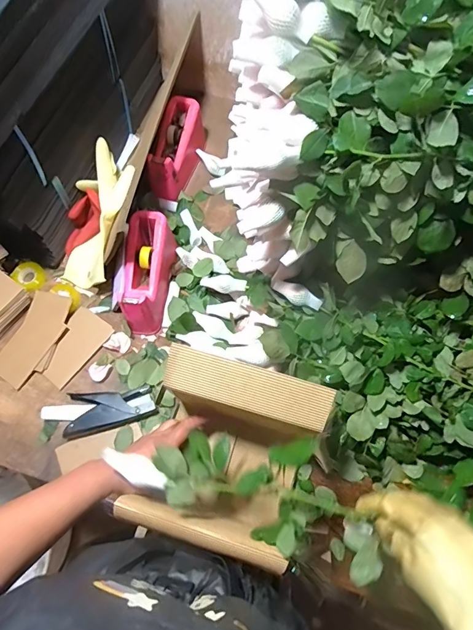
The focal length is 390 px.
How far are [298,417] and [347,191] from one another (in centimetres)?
28.0

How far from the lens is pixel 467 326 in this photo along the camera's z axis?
2.081 ft

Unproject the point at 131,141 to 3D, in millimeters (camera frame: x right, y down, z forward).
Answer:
(-237, -393, 873)

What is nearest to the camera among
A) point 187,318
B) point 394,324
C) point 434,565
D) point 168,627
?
point 168,627

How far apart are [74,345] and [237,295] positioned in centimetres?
31.0

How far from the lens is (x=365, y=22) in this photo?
1.321ft

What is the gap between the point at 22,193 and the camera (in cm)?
61.5

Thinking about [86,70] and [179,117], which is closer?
[86,70]

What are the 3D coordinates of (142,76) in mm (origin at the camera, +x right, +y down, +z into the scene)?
(-204, -520, 840)

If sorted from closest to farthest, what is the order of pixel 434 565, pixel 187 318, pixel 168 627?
pixel 168 627 → pixel 434 565 → pixel 187 318

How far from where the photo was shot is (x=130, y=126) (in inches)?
33.72

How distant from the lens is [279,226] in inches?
19.89

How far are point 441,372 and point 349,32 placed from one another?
1.486ft

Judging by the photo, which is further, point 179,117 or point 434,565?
point 179,117

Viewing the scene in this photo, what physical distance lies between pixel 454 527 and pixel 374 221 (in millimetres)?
350

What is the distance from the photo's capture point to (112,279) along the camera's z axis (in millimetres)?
732

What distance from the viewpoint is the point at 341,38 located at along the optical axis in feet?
1.392

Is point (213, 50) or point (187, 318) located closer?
point (187, 318)

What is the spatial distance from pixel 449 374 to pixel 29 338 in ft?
2.320

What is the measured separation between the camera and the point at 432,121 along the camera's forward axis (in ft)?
1.362

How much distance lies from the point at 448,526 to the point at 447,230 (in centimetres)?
35.1

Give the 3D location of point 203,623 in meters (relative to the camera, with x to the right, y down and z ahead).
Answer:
(-0.023, 0.212, 0.264)

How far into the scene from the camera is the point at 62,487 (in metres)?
0.465
